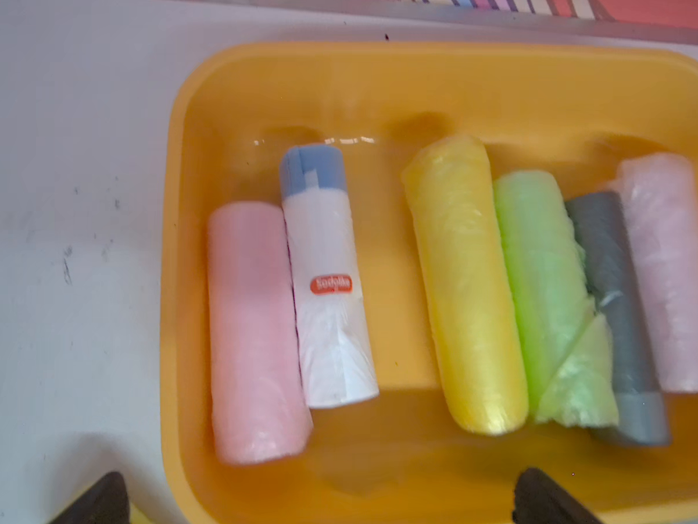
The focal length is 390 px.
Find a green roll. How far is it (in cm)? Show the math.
Position in the image: (565, 332)
Endpoints: (536, 171), (578, 425)
Size in pixels = √((578 - 536)² + (425 - 171)²) = 257 px
True size ≈ 14.2 cm
Distance from the camera = focal length · true size / size in pixels = 390 · 14.2 / 257 = 21.5 cm
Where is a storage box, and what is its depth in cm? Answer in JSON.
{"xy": [394, 480], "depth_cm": 22.5}
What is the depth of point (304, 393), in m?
0.218
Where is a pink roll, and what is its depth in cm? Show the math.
Position in the image: (262, 417)
Endpoints: (210, 336), (295, 327)
Size in pixels = √((295 - 210)² + (336 - 327)²) = 85 px
True size ≈ 4.8 cm
Distance from the camera = focal length · true size / size in pixels = 390 · 4.8 / 85 = 22.0 cm
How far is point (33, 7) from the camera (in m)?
0.296
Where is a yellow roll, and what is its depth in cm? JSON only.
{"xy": [448, 182], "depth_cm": 23.6}
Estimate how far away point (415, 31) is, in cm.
33.4
